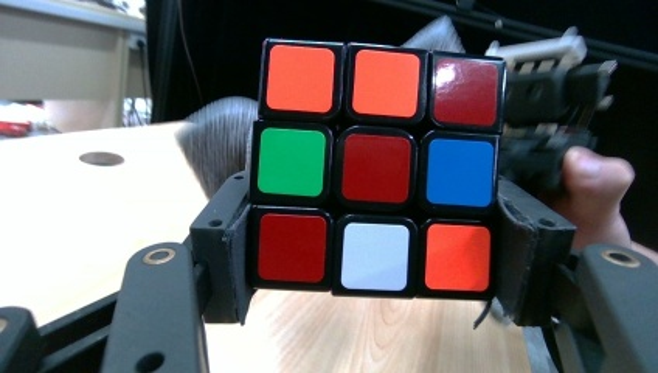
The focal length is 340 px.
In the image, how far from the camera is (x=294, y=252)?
8.2cm

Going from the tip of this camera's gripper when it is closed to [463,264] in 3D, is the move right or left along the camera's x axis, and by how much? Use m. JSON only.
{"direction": "right", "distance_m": 0.023}

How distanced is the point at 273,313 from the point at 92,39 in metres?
1.75

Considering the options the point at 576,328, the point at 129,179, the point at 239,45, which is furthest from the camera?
the point at 239,45

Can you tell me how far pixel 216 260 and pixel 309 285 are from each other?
0.92 inches

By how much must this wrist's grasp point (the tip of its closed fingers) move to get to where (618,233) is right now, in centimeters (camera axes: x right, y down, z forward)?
(14.9, 1.8, 6.9)

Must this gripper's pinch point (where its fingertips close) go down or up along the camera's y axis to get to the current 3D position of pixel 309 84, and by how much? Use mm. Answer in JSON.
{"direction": "up", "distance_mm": 32}

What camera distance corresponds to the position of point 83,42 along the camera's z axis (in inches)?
57.32

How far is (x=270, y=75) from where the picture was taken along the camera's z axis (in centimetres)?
8.0

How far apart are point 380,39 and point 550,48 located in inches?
39.72

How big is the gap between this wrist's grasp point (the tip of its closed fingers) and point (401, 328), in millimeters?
222

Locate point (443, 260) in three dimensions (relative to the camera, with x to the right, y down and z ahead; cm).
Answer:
(2.8, 1.8, 8.2)

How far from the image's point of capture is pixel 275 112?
0.264 feet

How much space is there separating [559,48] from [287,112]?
0.20m

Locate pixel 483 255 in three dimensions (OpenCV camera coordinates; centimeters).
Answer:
(3.8, 1.7, 8.2)

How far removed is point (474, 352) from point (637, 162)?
1.02 m

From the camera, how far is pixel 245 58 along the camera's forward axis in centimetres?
134.5

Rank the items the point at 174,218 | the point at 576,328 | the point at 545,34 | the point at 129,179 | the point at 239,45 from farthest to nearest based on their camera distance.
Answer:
the point at 239,45 > the point at 545,34 > the point at 129,179 > the point at 174,218 > the point at 576,328

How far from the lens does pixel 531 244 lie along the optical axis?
69 millimetres

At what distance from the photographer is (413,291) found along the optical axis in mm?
82

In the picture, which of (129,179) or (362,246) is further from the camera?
(129,179)

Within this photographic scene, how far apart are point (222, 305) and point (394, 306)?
0.27m

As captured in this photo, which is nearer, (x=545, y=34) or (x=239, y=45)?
(x=545, y=34)

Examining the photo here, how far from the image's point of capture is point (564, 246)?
6.8 centimetres

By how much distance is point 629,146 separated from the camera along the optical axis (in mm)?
948

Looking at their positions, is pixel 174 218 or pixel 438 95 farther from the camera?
pixel 174 218

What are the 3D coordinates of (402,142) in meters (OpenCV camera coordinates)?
(0.017, -0.010, 0.080)
